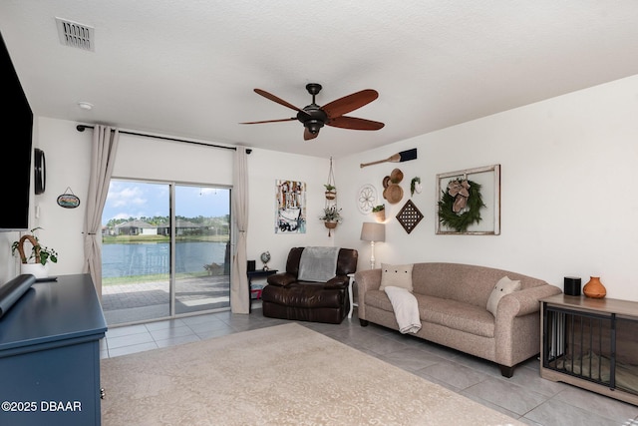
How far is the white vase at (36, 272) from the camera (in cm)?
267.0
